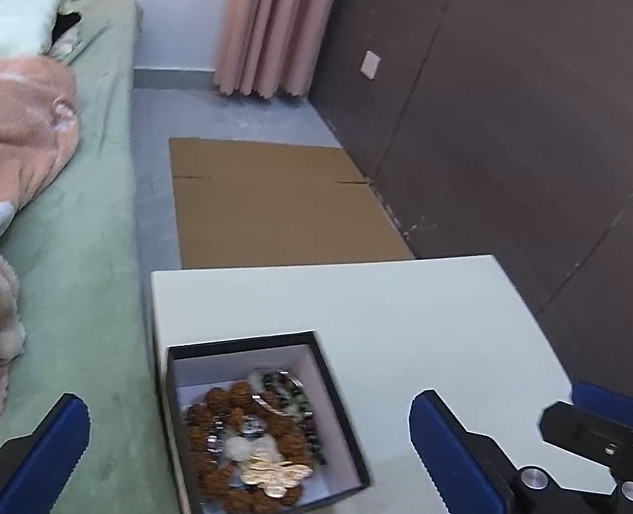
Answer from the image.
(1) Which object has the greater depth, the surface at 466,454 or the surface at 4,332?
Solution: surface at 4,332
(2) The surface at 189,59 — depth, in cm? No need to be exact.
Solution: 156
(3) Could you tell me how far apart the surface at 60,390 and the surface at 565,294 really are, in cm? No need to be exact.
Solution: 90
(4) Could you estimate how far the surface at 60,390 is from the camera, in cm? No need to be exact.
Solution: 24
